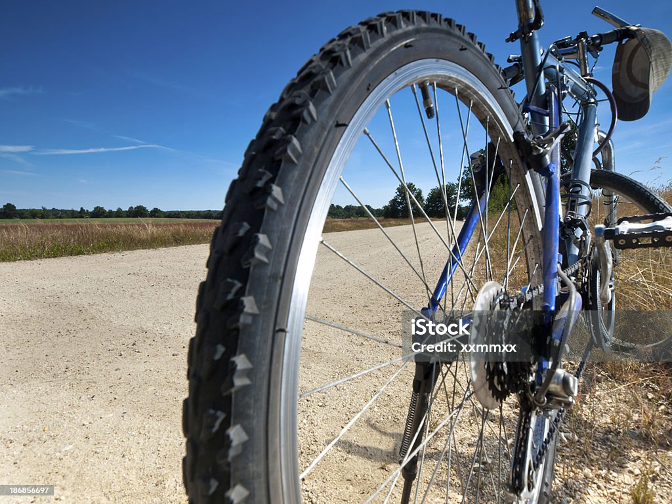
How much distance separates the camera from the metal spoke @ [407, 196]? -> 0.477 m.
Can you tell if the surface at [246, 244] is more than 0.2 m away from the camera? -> Yes.
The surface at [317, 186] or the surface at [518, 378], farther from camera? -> The surface at [518, 378].
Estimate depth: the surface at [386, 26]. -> 0.385 m.
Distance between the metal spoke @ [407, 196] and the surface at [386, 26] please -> 0.162 m.
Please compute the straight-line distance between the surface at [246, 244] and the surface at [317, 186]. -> 0.067 m.
